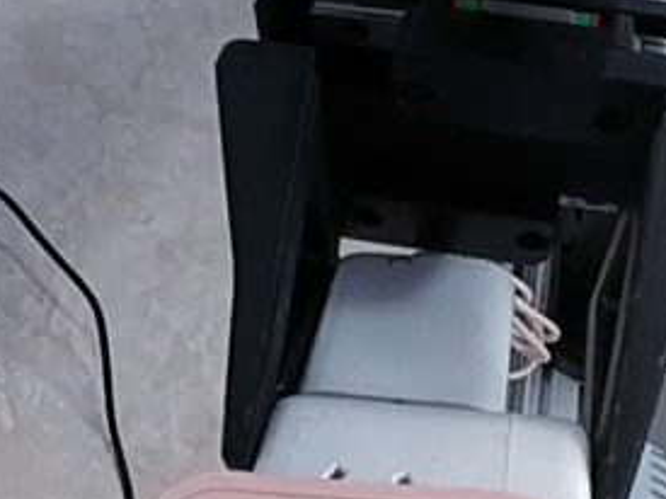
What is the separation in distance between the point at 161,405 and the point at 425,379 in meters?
0.260

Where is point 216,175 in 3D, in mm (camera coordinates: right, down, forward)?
(-69, -43, 502)

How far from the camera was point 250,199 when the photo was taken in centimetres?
15.2

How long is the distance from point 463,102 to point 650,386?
64mm

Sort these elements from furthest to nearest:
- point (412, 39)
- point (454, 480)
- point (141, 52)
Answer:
1. point (141, 52)
2. point (412, 39)
3. point (454, 480)

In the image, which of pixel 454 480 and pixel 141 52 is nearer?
pixel 454 480

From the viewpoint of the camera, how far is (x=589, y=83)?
0.152m

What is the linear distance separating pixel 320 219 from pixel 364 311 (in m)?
0.020

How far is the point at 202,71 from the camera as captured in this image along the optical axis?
556mm

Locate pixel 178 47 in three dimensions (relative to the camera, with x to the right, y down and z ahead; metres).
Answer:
(-0.105, -0.135, 0.560)

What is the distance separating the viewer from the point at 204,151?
1.668 ft

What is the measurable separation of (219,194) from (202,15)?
0.172 metres

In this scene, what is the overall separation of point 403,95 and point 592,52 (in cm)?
3.8

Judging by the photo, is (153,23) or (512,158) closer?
(512,158)

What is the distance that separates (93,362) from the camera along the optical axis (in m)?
0.386

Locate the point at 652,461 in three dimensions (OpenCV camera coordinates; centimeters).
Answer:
(20.6, 13.9, 51.8)

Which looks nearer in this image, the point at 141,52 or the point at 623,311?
the point at 623,311

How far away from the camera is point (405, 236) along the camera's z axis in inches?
7.73

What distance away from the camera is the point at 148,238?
0.447m

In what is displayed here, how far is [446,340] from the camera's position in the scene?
16.0cm

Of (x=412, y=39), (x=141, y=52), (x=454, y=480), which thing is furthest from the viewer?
(x=141, y=52)

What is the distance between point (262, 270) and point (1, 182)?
319mm

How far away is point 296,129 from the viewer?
154mm
